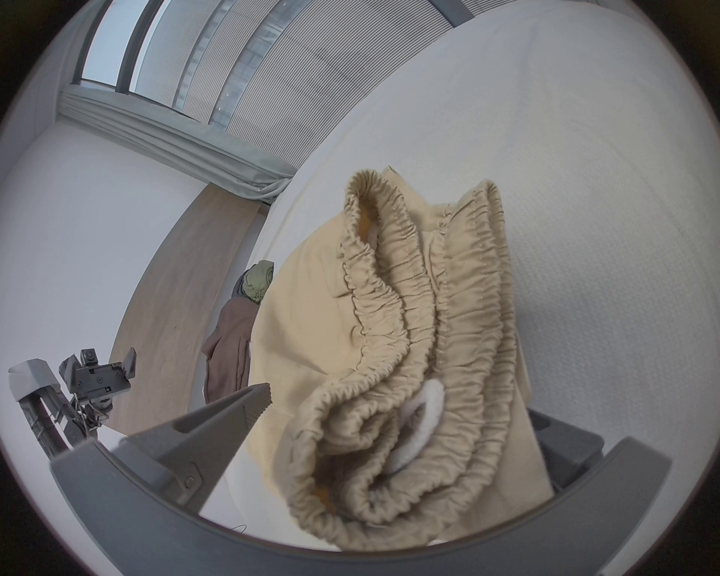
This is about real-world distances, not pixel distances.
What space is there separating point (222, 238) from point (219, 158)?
1.670ft

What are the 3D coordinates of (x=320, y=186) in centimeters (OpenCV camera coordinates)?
(-8.6, -22.6, 39.9)

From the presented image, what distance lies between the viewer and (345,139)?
0.449 metres

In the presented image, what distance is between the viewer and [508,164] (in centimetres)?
8.9

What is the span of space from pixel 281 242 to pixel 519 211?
1.581 ft

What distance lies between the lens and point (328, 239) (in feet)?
0.524

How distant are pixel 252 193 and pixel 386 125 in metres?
1.121

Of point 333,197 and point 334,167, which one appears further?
point 334,167

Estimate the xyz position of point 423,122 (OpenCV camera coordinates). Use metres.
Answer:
(0.077, -0.197, 0.181)

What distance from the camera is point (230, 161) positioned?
913mm

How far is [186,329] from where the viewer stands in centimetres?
67.6

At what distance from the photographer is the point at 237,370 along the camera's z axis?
0.328m

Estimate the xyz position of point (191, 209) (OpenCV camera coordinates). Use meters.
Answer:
(-0.967, -0.458, 0.860)

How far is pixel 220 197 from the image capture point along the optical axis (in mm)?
1003

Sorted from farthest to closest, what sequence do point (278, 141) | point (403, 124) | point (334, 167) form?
point (278, 141) > point (334, 167) > point (403, 124)

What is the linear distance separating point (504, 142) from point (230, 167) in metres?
1.358

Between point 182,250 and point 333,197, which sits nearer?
point 333,197

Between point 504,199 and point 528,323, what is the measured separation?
0.228ft

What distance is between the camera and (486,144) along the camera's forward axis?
10.5cm

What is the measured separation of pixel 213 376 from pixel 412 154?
58.3 cm

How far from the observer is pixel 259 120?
84.9 cm

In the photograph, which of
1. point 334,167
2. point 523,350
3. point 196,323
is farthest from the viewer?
point 196,323

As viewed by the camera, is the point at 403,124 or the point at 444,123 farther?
the point at 403,124
